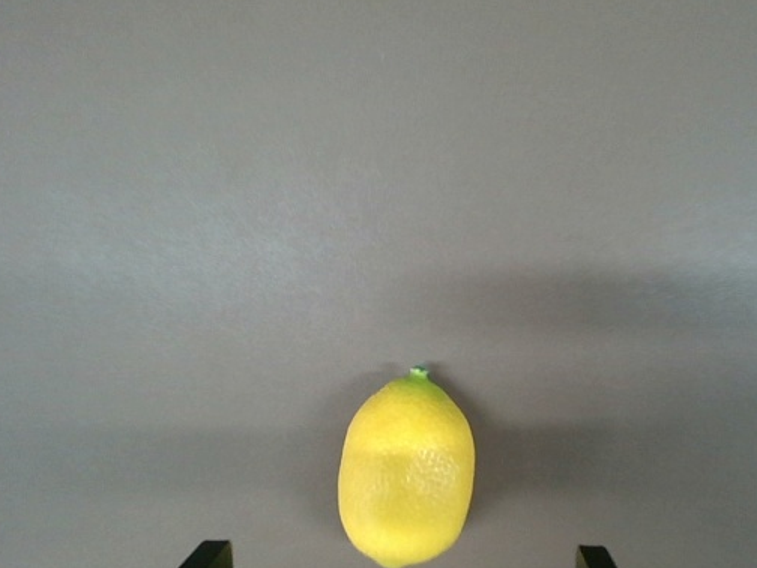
Q: Would you mind estimating how wide the lemon is?
A: roughly 5.9 cm
Q: Measure the lemon for me, longest side.
A: roughly 8.5 cm
Q: Compute the depth of the lemon in camera coordinates.
A: roughly 24.6 cm
